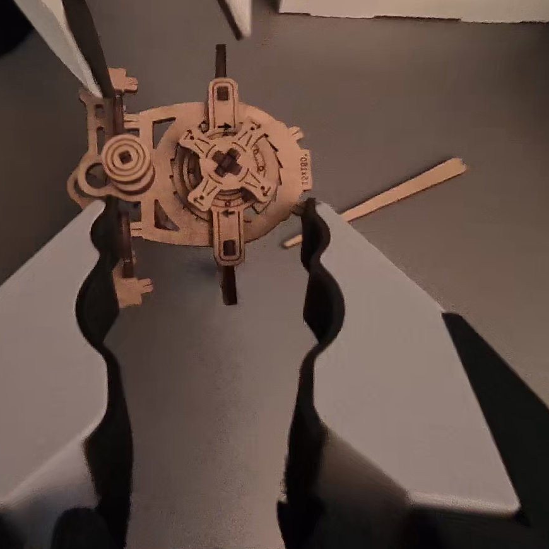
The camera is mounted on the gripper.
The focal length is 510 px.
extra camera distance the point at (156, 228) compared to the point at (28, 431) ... 7cm
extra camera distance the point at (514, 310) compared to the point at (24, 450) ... 18cm
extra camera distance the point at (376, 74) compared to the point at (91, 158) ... 14cm
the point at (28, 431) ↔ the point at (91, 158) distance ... 9cm
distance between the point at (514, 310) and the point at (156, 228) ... 17cm
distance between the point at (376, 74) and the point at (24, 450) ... 27cm
